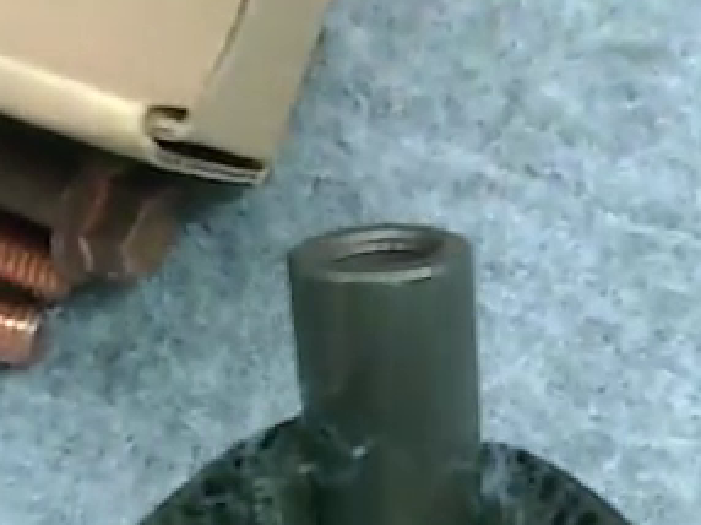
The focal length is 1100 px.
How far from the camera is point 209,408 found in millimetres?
159

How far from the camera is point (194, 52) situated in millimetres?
156

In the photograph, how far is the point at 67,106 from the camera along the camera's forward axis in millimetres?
106

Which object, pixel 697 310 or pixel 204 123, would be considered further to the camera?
pixel 697 310

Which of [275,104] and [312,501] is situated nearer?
[312,501]

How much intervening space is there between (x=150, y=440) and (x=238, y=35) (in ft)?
0.232

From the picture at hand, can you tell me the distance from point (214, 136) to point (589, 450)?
0.069m

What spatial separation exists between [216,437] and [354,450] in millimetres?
62

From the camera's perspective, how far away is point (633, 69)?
0.149m

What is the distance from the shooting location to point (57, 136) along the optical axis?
15.1cm

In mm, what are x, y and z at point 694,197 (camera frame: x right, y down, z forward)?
(47, -9, 148)

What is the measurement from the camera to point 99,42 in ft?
0.519

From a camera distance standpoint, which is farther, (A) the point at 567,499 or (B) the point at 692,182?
(B) the point at 692,182

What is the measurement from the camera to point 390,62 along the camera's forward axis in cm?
15.4

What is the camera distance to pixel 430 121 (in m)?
0.154

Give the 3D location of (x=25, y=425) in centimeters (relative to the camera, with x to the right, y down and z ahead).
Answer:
(-4.6, 2.3, 16.3)
